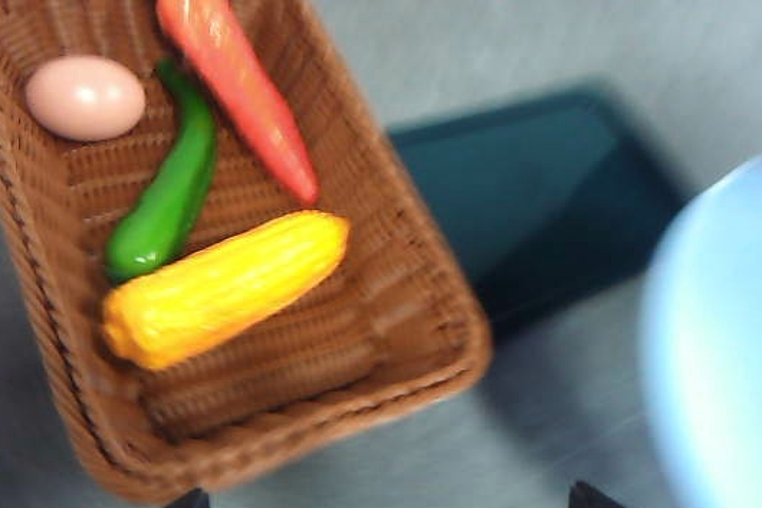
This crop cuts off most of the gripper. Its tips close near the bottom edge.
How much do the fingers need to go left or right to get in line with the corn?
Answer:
left 8.1 cm
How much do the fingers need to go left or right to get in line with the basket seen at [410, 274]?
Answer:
right 0.9 cm
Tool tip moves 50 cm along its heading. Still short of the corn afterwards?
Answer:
no
